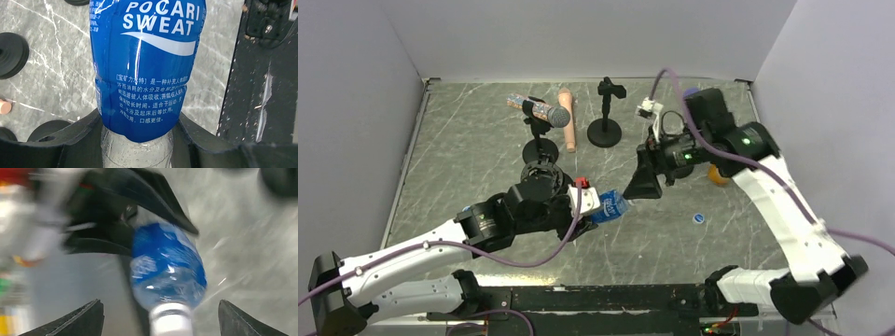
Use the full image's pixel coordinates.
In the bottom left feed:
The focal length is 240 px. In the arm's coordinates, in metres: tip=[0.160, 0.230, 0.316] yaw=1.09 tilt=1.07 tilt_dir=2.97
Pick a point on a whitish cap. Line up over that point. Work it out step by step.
Whitish cap: pixel (170, 331)
Going straight down, the gripper lands at: (175, 303)
Error right in the image ≈ 0.002 m
Error up in the image ≈ -0.017 m
Image right, in the arm's axes = (cos(yaw), sin(yaw)) = (cos(1.09), sin(1.09)) = (0.462, 0.887)
Image up, in the arm's axes = (-sin(yaw), cos(yaw)) = (-0.887, 0.462)
Move = error right * image right + error up * image up = 0.002 * (0.462, 0.887) + (-0.017) * (-0.887, 0.462) = (0.016, -0.006) m
Goal = tip + move = (0.160, 0.230) + (0.016, -0.006) = (0.176, 0.224) m
Distance to move = sqrt(0.016^2 + (-0.006)^2) = 0.017 m
Lined up before the move (within 0.02 m)? 0.017 < 0.02, so yes
